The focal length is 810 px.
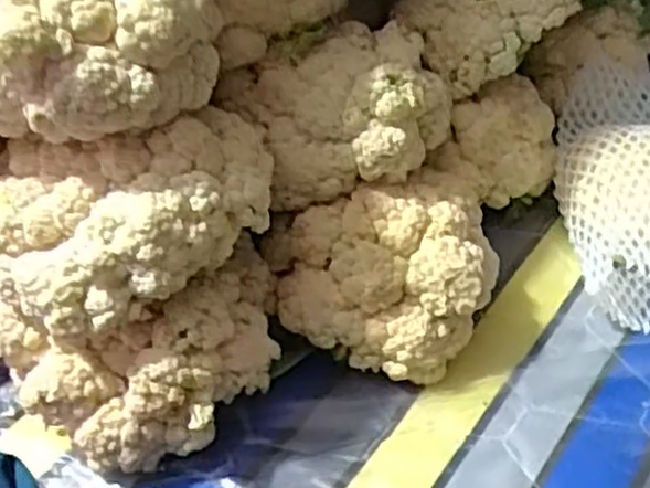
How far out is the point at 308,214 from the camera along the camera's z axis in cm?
59.6

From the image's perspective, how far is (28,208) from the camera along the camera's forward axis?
0.487m

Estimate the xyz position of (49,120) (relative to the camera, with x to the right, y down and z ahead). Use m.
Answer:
(-0.151, -0.068, 0.452)

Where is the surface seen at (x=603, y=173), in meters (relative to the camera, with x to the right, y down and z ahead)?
(0.235, -0.059, 0.674)

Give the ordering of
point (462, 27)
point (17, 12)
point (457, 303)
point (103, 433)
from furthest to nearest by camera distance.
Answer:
point (462, 27) > point (457, 303) > point (103, 433) > point (17, 12)

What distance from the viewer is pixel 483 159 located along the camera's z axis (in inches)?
26.57

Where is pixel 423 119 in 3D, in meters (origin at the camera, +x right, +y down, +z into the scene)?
(0.074, -0.093, 0.607)

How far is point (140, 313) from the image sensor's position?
508 millimetres

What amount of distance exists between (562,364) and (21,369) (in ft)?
1.295

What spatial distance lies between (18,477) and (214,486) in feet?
0.508

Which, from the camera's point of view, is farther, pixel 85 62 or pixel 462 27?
pixel 462 27

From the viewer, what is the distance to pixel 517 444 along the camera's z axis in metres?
0.582

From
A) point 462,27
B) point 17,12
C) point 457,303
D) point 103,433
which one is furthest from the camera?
point 462,27

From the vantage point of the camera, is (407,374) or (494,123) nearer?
(407,374)

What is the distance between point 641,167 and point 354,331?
0.281 metres

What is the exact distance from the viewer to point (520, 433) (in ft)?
1.926

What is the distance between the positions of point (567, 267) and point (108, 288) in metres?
0.399

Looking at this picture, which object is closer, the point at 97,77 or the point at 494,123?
the point at 97,77

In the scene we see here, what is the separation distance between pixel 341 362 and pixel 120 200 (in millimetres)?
219

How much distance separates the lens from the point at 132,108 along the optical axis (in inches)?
17.94

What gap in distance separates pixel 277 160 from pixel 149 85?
144 millimetres

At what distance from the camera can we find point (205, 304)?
52.6 centimetres

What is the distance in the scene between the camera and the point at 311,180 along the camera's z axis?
0.590 metres
